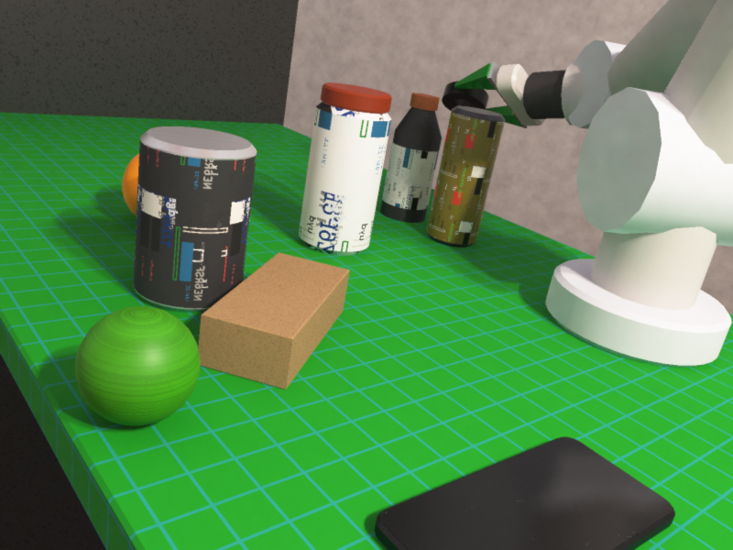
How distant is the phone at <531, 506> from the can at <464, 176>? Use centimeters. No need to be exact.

Roughly 40 cm.

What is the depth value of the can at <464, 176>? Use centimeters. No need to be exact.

Roughly 65 cm.

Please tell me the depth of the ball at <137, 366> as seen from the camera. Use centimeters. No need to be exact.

Roughly 29 cm.

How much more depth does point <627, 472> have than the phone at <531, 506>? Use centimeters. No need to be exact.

Roughly 5 cm.

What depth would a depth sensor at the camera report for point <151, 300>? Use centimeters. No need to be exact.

Roughly 44 cm.

